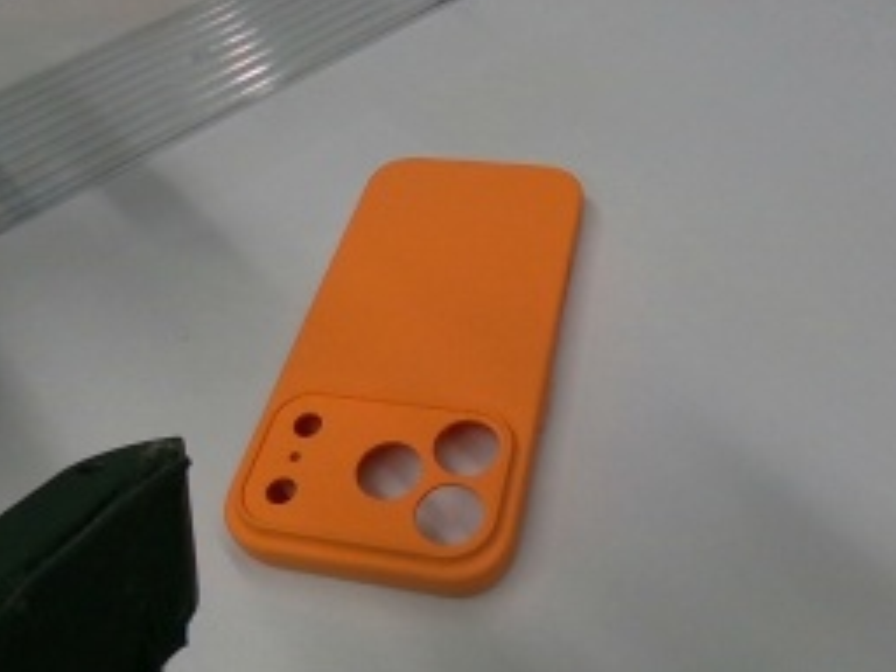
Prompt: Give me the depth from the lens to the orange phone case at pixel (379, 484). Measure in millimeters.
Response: Looks like 195 mm.

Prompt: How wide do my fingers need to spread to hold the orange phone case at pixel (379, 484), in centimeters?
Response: I'd estimate 7.4 cm.

